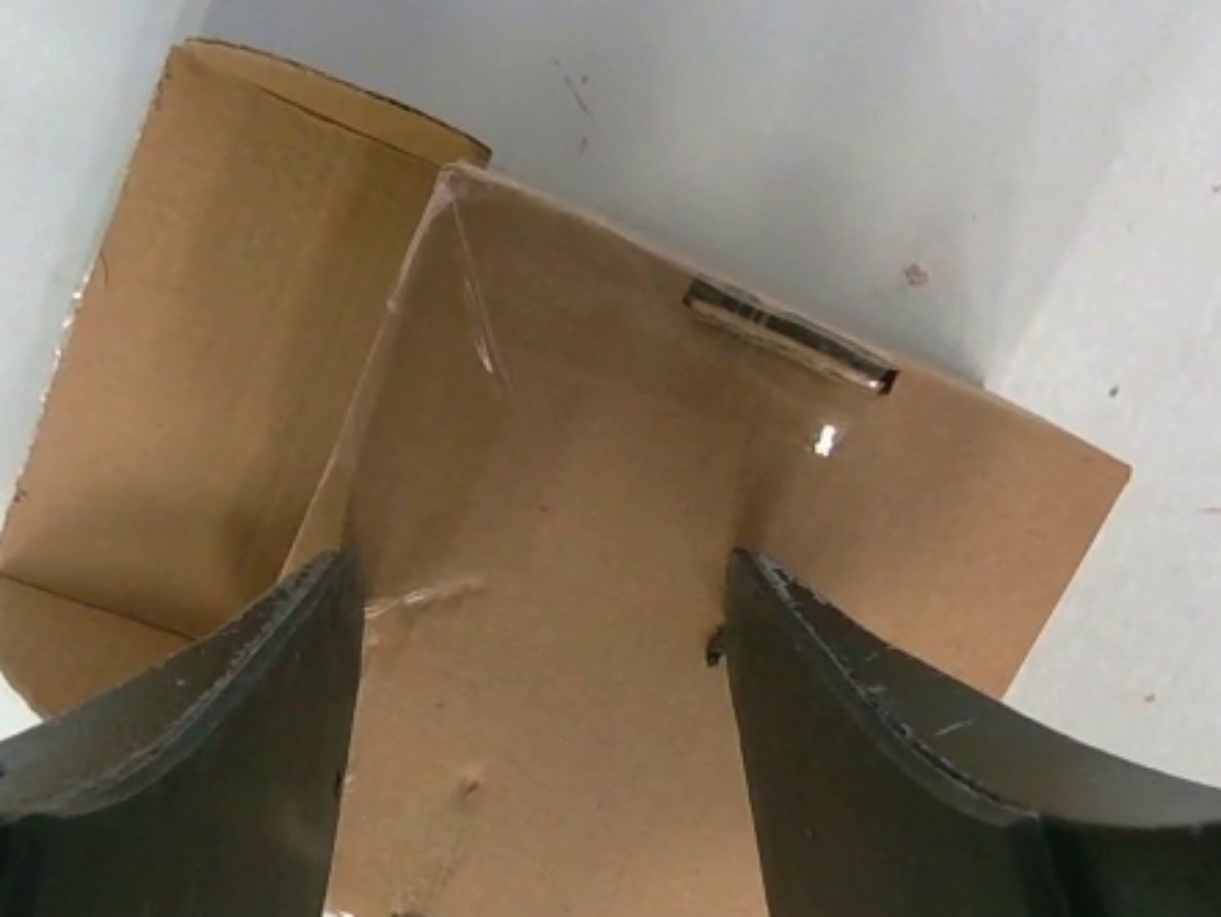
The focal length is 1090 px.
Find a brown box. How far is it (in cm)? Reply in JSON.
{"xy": [573, 421], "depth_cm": 14.7}
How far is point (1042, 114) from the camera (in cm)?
19.2
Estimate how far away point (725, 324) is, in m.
0.143
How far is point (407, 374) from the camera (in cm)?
14.7
